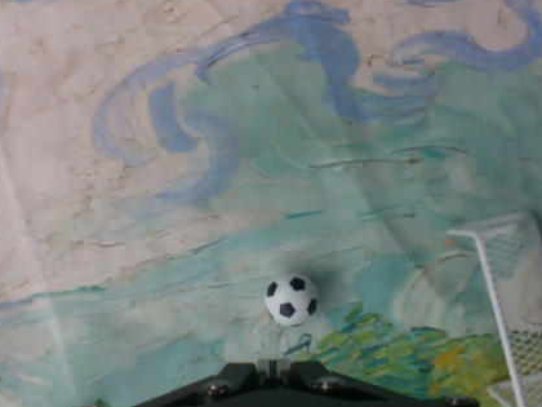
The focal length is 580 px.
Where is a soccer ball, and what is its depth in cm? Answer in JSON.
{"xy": [289, 292], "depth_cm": 36.0}
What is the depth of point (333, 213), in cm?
39.3
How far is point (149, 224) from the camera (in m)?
0.394
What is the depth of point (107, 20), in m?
0.395
